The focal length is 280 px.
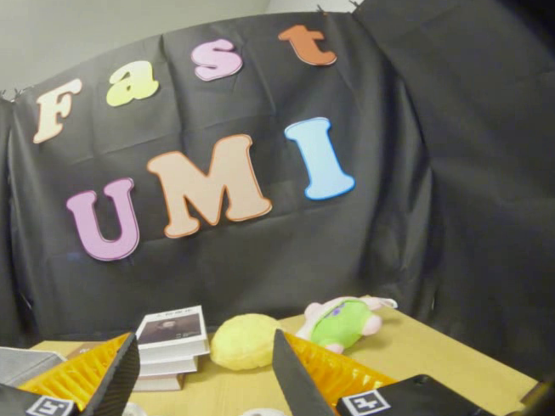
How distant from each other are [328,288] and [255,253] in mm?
279

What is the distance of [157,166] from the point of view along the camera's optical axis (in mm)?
913

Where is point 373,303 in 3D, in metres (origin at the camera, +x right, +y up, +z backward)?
(0.209, -0.216, -0.524)

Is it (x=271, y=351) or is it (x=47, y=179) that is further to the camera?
(x=47, y=179)

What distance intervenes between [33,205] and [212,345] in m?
0.989

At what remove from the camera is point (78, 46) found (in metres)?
0.952

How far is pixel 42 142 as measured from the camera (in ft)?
2.881

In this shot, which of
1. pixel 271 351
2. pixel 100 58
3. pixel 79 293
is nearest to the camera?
pixel 271 351

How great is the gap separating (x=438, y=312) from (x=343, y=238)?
0.529 metres

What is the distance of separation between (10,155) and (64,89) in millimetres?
449

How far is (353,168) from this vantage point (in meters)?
0.939

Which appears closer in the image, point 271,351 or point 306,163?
point 271,351

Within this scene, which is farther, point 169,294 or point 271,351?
point 169,294

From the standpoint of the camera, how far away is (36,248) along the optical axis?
798mm

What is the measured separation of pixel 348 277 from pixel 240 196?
47.3cm

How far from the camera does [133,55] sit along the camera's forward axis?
38.08 inches

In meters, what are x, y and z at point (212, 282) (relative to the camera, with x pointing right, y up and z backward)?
(-0.213, -0.291, -0.899)

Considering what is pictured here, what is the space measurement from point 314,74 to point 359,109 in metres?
0.239

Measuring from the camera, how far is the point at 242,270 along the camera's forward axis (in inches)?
35.62

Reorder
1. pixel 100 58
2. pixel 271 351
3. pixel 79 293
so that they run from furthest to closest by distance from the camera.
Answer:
pixel 100 58
pixel 79 293
pixel 271 351

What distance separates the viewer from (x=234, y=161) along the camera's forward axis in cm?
93.4

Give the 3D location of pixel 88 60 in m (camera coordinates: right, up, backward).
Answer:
(-0.848, 0.880, -0.954)

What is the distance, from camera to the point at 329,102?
3.188 ft
